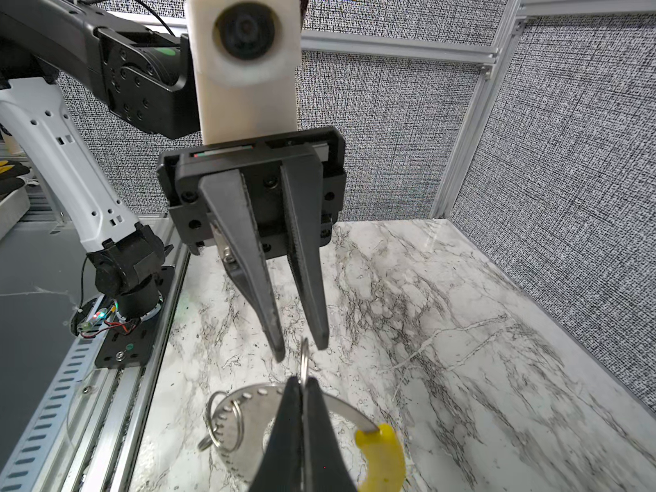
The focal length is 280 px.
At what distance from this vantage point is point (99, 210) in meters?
0.330

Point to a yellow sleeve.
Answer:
(385, 451)

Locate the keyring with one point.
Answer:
(240, 420)

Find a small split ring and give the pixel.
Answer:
[304, 356]

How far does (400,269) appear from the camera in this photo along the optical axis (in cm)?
63.6

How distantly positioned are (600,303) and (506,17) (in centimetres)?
58.8

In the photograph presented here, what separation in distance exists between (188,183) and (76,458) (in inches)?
14.94

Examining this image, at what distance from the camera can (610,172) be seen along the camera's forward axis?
0.517 m

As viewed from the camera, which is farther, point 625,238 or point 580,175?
point 580,175

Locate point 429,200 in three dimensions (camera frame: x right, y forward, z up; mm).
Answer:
(311, 885, 134)

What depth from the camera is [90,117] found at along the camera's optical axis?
1.792 ft

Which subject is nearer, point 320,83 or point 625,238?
point 625,238

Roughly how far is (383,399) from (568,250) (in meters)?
0.473

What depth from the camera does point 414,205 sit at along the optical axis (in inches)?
34.76

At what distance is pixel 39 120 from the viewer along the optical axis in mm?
280

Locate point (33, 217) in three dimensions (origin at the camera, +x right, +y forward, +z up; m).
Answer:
(-0.714, 0.604, 0.065)

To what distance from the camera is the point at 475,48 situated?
0.650 metres

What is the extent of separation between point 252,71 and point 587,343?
2.362 ft

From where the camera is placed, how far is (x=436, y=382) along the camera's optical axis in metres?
0.440

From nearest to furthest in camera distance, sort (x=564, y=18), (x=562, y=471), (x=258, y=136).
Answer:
(x=258, y=136)
(x=562, y=471)
(x=564, y=18)
